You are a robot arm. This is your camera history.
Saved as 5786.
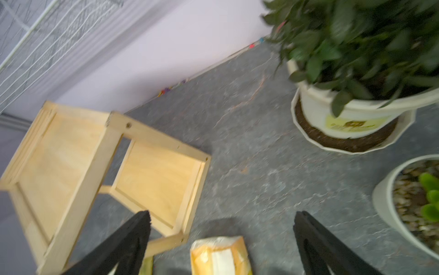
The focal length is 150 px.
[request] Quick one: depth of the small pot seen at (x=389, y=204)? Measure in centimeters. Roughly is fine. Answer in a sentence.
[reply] Measured from the camera, the small pot seen at (x=389, y=204) is 16cm away.
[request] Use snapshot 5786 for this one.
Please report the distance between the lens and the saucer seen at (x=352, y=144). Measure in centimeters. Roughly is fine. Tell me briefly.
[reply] The saucer seen at (x=352, y=144) is at a depth of 25cm.
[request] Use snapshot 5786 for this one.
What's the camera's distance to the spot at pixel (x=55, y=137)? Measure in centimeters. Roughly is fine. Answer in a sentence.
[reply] Along the camera's viewing axis, the spot at pixel (x=55, y=137) is 28cm out.
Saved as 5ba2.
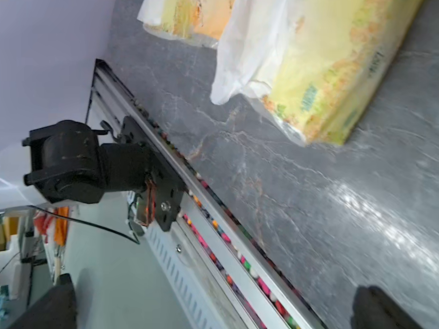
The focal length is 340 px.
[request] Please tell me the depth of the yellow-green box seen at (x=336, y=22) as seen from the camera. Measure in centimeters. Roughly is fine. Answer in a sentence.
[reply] The camera sees the yellow-green box seen at (x=336, y=22) at a depth of 19cm.
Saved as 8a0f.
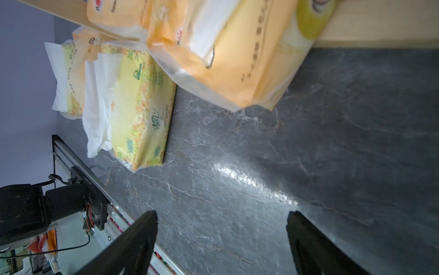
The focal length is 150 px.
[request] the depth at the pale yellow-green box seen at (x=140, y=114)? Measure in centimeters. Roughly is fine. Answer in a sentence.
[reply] In this image, the depth of the pale yellow-green box seen at (x=140, y=114) is roughly 16cm.
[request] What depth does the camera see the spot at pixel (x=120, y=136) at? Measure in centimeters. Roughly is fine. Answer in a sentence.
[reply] The photo places the spot at pixel (x=120, y=136) at a depth of 18cm.
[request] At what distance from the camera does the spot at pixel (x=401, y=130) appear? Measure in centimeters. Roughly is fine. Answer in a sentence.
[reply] The camera sees the spot at pixel (x=401, y=130) at a depth of 9cm.
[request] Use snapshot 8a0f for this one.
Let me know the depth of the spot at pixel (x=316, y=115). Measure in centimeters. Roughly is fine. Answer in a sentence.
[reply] In camera coordinates, the spot at pixel (x=316, y=115) has a depth of 11cm.
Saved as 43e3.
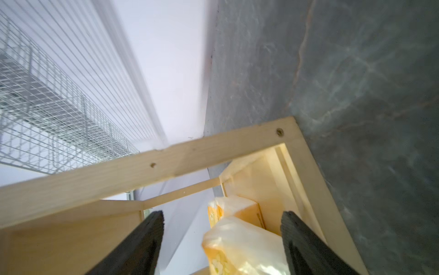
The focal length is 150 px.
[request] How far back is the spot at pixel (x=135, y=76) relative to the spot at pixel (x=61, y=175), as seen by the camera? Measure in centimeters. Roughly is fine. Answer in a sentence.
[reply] The depth of the spot at pixel (x=135, y=76) exceeds that of the spot at pixel (x=61, y=175) by 26cm.
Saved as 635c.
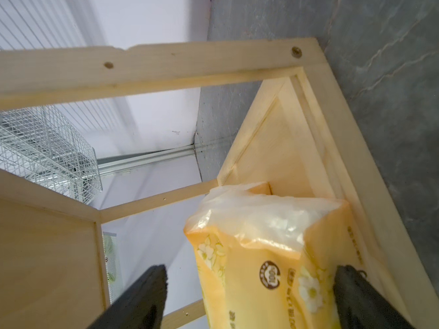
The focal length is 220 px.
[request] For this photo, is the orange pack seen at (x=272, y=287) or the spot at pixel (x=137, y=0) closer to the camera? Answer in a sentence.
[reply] In this photo, of the orange pack seen at (x=272, y=287) and the spot at pixel (x=137, y=0), the one closer to the camera is the orange pack seen at (x=272, y=287).
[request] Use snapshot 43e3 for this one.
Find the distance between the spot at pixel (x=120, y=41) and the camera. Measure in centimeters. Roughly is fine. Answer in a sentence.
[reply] The range from the camera to the spot at pixel (x=120, y=41) is 27cm.
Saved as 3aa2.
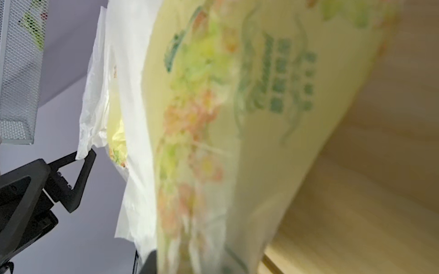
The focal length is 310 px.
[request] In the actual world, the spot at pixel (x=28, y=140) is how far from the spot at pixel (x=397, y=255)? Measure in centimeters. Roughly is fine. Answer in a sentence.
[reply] A string stretched from the spot at pixel (x=28, y=140) to the spot at pixel (x=397, y=255) would measure 52cm.
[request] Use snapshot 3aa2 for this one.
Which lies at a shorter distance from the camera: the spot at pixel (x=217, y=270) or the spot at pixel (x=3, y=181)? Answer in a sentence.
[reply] Checking the spot at pixel (x=217, y=270) against the spot at pixel (x=3, y=181), the one with less depth is the spot at pixel (x=217, y=270).
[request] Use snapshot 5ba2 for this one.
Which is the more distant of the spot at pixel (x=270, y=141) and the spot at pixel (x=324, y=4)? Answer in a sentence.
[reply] Of the pair the spot at pixel (x=270, y=141) and the spot at pixel (x=324, y=4), the one farther out is the spot at pixel (x=270, y=141).
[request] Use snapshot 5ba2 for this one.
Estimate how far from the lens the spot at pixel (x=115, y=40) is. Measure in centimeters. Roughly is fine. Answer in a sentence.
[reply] The camera is separated from the spot at pixel (x=115, y=40) by 59cm.
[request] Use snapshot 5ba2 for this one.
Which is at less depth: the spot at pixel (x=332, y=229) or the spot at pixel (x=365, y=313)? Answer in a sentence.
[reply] Of the spot at pixel (x=332, y=229) and the spot at pixel (x=365, y=313), the camera is closer to the spot at pixel (x=365, y=313).
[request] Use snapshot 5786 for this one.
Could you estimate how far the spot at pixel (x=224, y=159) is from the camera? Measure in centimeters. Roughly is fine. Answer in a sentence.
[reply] Relative to the camera, the spot at pixel (x=224, y=159) sits at a depth of 35cm.
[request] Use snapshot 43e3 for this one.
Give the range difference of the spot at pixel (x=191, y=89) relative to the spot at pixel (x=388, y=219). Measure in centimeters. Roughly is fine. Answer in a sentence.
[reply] The depth of the spot at pixel (x=191, y=89) exceeds that of the spot at pixel (x=388, y=219) by 34cm.
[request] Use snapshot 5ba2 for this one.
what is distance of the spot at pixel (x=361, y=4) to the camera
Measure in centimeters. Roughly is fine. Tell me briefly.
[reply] The scene depth at the spot at pixel (x=361, y=4) is 18cm.
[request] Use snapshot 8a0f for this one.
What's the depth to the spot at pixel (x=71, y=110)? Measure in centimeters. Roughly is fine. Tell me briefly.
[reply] The spot at pixel (x=71, y=110) sits 28cm from the camera.
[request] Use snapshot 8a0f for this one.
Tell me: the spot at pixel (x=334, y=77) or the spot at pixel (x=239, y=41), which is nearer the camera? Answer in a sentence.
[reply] Weighing the spot at pixel (x=334, y=77) against the spot at pixel (x=239, y=41) for camera distance, the nearer is the spot at pixel (x=239, y=41).
